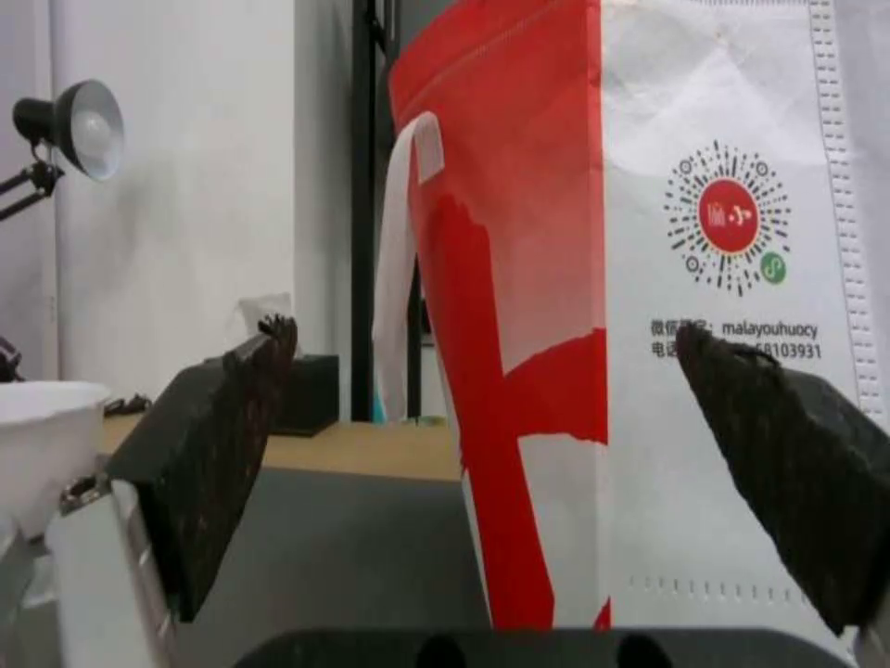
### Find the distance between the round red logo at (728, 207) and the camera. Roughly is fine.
approximately 17 cm

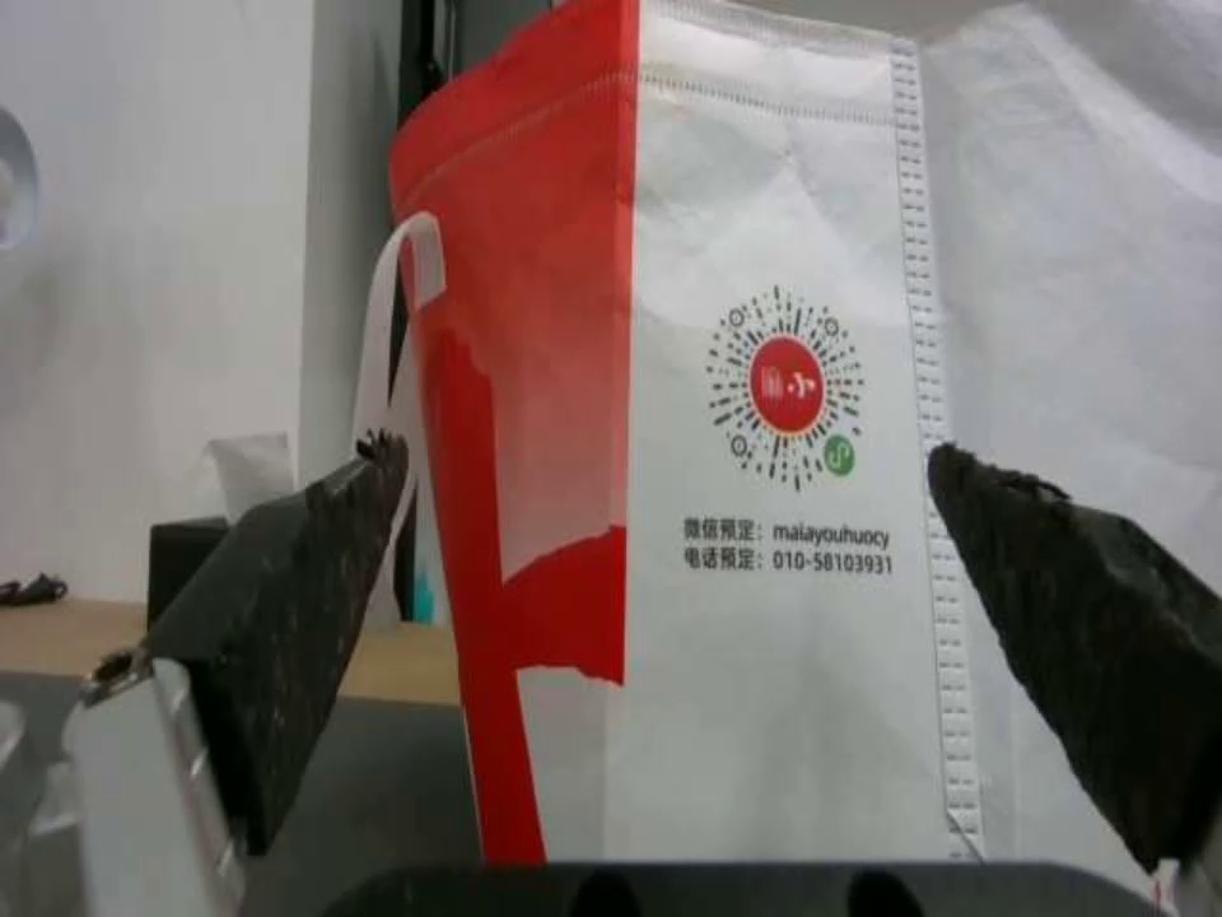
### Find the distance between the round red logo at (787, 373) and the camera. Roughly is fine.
approximately 18 cm

